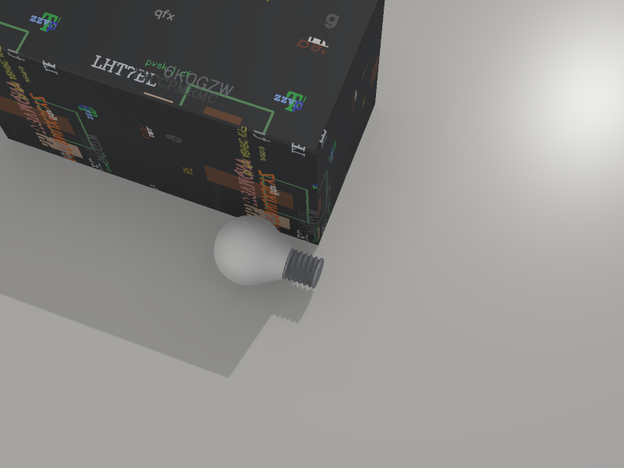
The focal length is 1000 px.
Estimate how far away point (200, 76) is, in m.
0.318
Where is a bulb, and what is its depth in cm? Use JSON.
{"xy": [261, 254], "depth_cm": 35.3}
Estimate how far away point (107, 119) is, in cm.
34.3
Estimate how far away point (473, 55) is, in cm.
41.0
